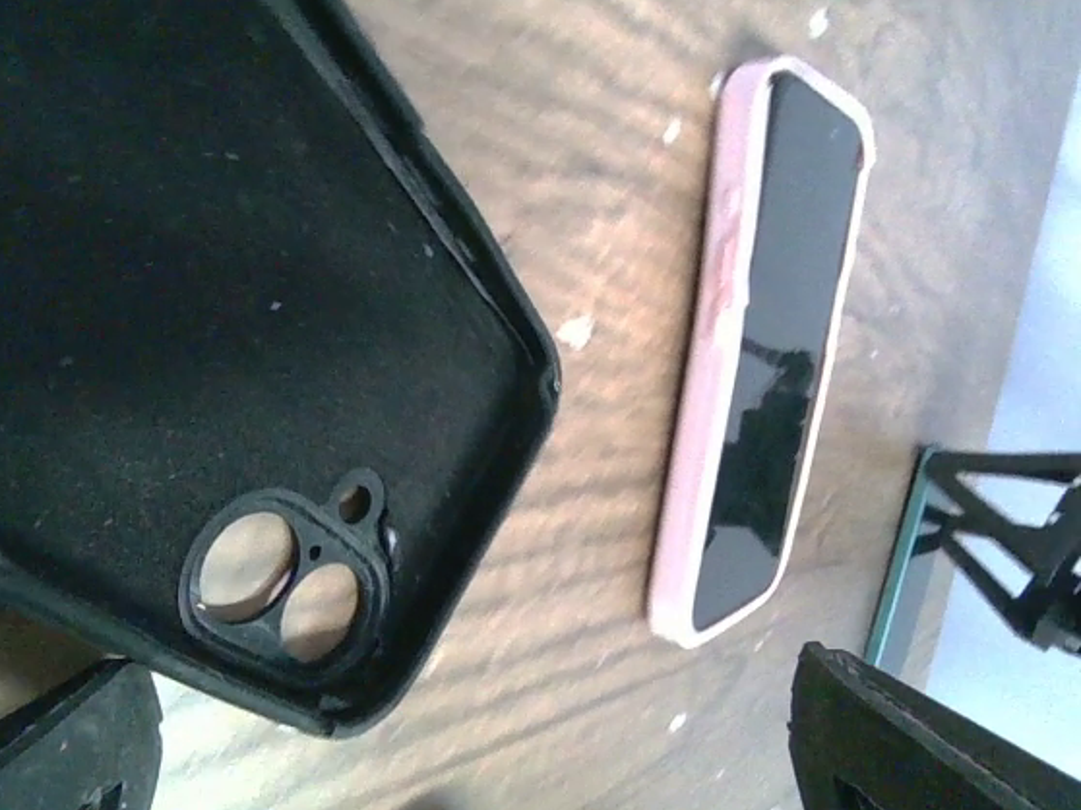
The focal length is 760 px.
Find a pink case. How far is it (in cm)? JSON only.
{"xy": [735, 194], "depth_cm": 18.2}
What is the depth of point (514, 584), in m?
0.160
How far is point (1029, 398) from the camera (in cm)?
60.8
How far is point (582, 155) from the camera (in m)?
0.148
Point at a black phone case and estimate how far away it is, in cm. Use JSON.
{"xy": [175, 281], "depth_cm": 9.3}
